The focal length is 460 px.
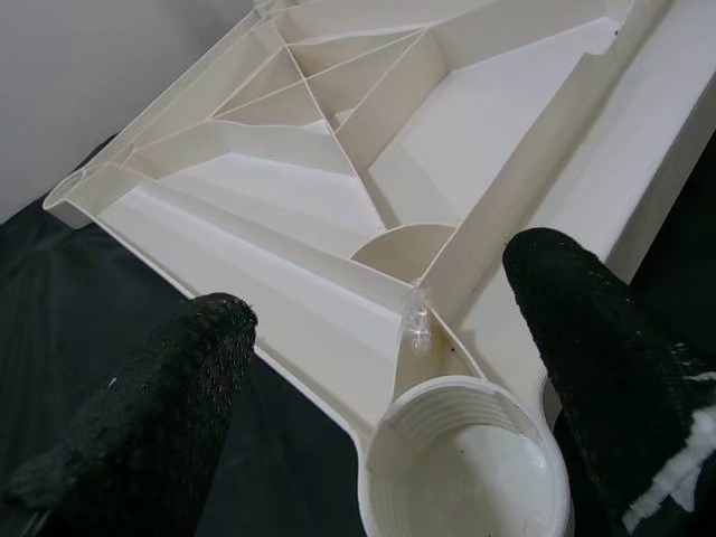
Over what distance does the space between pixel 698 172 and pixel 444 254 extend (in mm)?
108

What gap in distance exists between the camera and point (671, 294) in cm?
15.9

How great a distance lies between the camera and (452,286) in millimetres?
173

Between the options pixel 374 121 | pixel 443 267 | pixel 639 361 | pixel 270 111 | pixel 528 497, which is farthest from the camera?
pixel 270 111

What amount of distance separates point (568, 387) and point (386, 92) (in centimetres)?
23.8

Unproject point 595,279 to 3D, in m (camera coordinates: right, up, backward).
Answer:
(0.037, -0.002, -0.074)

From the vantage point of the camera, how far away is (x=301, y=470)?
167 millimetres

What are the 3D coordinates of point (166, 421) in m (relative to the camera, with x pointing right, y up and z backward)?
(-0.028, -0.022, -0.064)

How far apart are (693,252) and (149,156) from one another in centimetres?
40.9

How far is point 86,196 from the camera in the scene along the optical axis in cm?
41.8

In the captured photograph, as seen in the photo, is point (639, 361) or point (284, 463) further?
point (284, 463)

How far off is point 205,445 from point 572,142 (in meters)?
0.197

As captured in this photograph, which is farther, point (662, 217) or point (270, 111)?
point (270, 111)

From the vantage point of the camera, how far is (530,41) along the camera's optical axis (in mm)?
283

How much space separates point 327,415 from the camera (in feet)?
0.572

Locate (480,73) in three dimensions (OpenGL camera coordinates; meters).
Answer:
(0.072, 0.121, -0.288)

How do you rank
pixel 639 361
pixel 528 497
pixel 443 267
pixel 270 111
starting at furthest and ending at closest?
pixel 270 111 → pixel 443 267 → pixel 528 497 → pixel 639 361

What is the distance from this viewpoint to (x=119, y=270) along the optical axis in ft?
1.090

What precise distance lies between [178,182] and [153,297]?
5.44 inches

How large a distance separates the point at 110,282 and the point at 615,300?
340 millimetres

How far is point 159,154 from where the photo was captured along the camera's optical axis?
1.330 ft

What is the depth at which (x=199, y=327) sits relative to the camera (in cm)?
8.0

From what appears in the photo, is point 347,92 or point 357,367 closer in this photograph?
point 357,367
